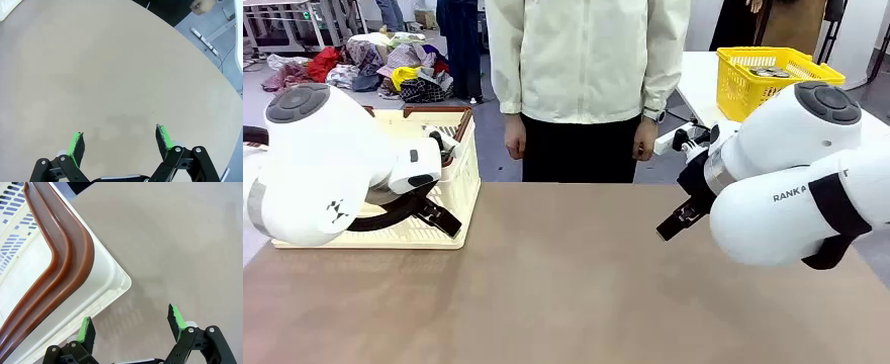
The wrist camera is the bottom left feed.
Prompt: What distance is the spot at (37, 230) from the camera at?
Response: The spot at (37, 230) sits about 276 mm away.

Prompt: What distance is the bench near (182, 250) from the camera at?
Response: The bench near (182, 250) sits about 241 mm away.

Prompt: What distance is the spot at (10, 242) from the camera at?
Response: The spot at (10, 242) sits about 235 mm away.

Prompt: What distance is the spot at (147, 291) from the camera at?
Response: The spot at (147, 291) sits about 242 mm away.

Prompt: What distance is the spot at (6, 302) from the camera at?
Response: The spot at (6, 302) sits about 288 mm away.

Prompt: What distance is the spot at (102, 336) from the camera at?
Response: The spot at (102, 336) sits about 244 mm away.

